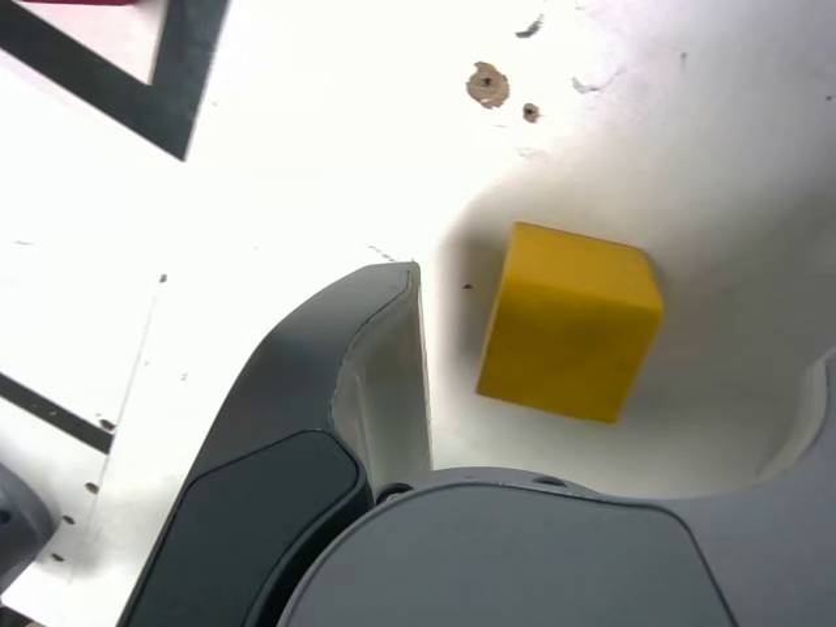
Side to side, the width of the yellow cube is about 4cm.
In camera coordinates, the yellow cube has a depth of 13cm.
